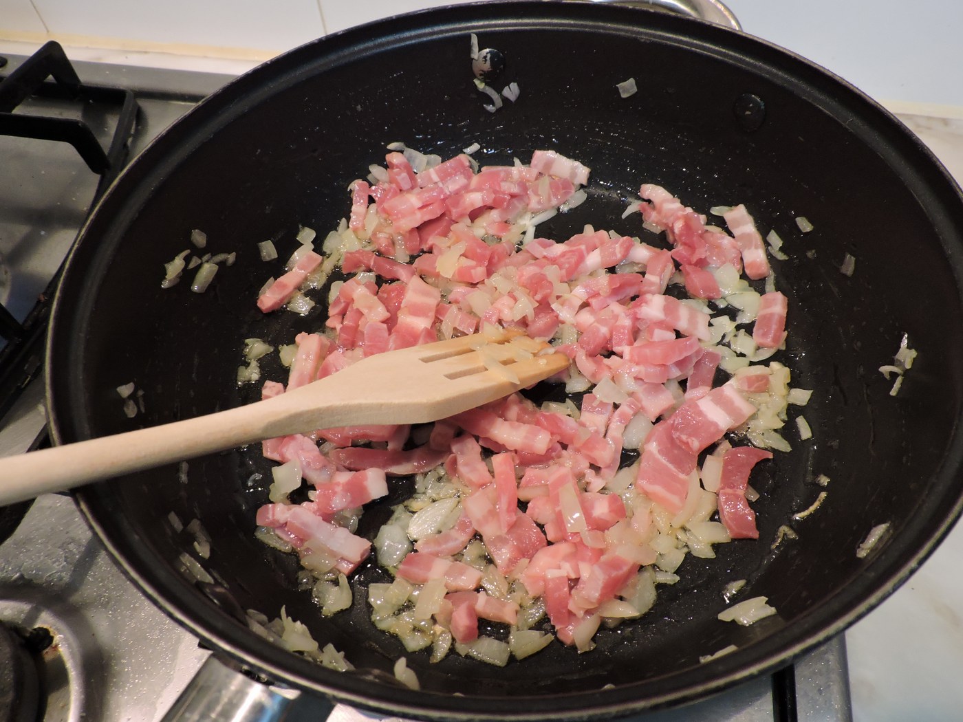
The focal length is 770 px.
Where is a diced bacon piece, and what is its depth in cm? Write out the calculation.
Pixel: (389, 459)
Edges: (331, 458), (444, 460)
Size in the image = sqrt((444 - 331)^2 + (460 - 458)^2) = 113 px
Physical size ≈ 3.5 cm
Depth = focal length * physical size / size in the image = 770 * 3.5 / 113 = 23.8 cm
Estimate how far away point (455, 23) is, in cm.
26.0
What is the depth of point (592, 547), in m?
0.218
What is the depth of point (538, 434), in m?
0.233
